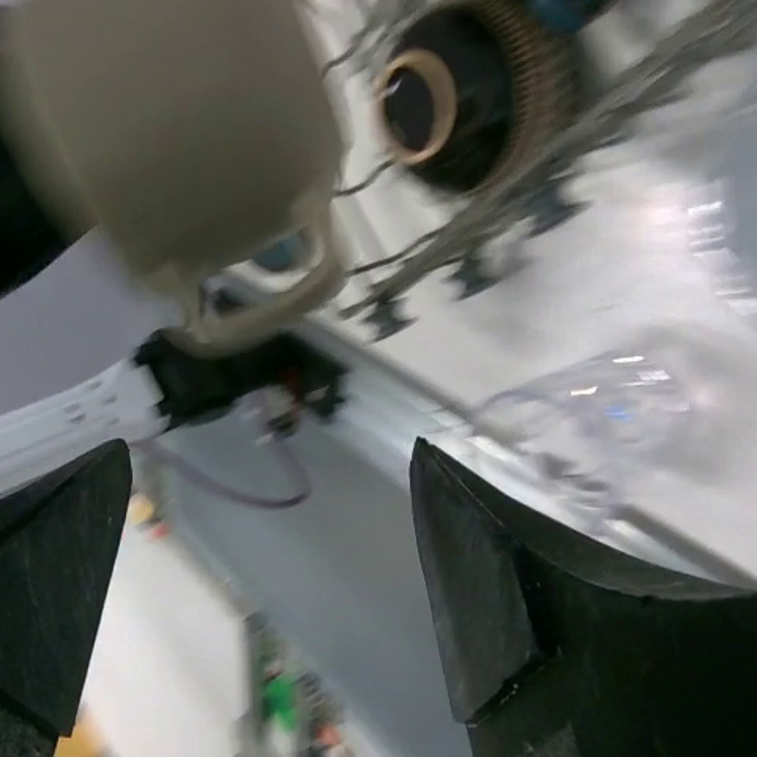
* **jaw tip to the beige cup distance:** 0.076 meters
